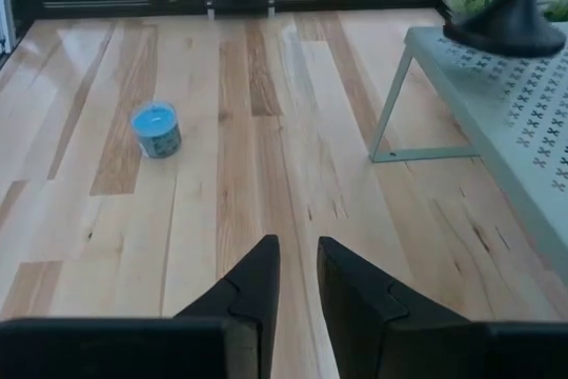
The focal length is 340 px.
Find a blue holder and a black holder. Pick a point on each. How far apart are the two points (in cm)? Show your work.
Blue holder: pixel (155, 117), depth: about 37.6 cm
Black holder: pixel (508, 31), depth: about 21.8 cm
Difference across the image: about 27.9 cm
Depth difference = 37.6 - 21.8 = 15.8 cm
Total distance = sqrt(difference across the image^2 + depth difference^2) = sqrt(27.9^2 + 15.8^2) = 32.1 cm
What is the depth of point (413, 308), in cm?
6.1
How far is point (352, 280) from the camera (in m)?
0.07
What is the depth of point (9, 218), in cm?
33.3
